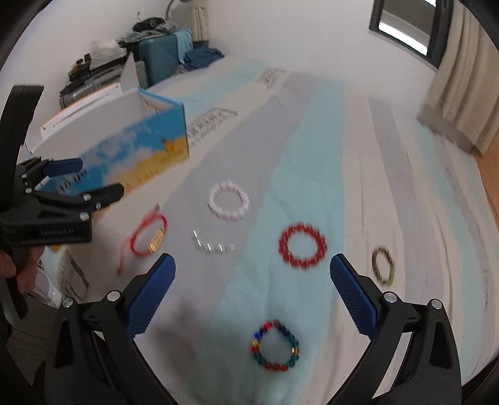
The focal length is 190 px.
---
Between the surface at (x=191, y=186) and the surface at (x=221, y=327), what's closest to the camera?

surface at (x=221, y=327)

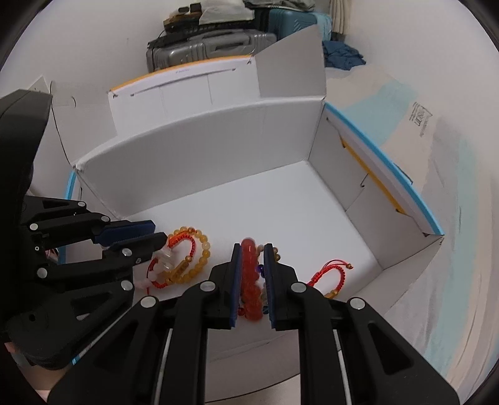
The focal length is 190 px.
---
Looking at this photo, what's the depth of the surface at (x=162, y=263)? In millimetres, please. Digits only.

199

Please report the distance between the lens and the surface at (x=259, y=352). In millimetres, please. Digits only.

153

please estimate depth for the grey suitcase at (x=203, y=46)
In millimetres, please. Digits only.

407

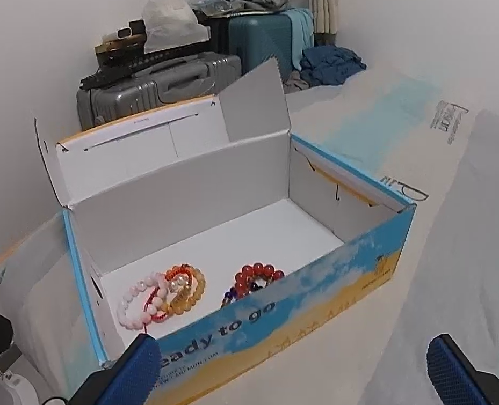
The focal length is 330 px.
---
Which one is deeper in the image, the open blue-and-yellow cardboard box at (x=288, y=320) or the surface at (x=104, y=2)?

surface at (x=104, y=2)

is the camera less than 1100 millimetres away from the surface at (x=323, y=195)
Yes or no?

Yes

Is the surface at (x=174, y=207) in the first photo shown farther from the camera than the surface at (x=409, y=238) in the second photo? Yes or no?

Yes

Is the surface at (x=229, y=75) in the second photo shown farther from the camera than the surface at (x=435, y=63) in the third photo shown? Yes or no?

No

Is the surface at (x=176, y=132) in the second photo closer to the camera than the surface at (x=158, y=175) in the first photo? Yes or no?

Yes

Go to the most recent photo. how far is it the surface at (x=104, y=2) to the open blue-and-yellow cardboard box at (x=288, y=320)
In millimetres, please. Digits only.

988

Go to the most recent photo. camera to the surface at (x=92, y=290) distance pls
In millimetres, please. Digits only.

297

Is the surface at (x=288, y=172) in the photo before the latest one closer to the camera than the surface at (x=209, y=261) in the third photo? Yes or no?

Yes

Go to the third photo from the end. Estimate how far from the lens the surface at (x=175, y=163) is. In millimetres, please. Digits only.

352

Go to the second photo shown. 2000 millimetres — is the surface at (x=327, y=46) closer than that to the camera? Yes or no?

Yes

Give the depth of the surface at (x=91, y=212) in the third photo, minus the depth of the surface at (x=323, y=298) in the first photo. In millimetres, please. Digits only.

150

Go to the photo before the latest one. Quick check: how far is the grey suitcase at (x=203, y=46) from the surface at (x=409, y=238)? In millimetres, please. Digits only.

640

